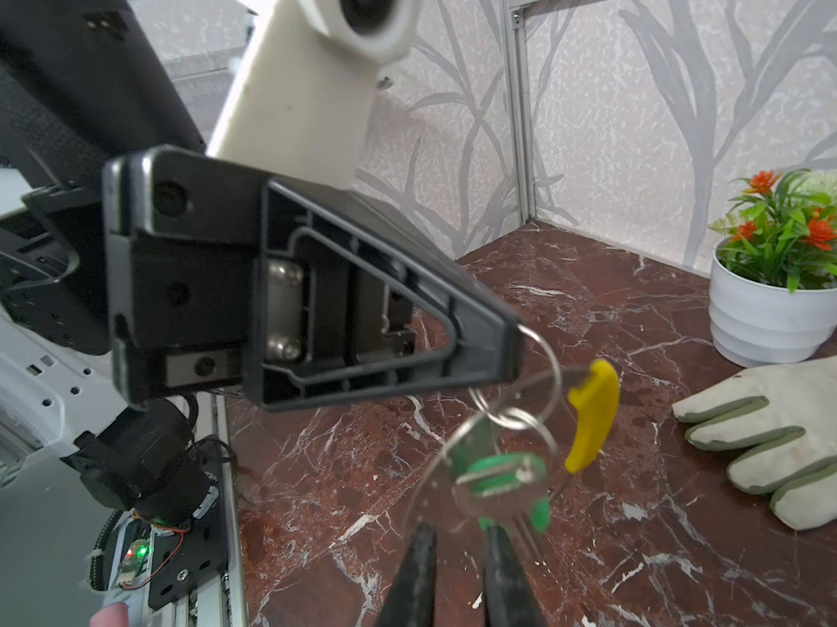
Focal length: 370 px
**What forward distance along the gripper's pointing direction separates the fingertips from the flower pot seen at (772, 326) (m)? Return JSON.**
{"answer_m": 0.274}

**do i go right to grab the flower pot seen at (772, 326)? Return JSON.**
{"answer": true}

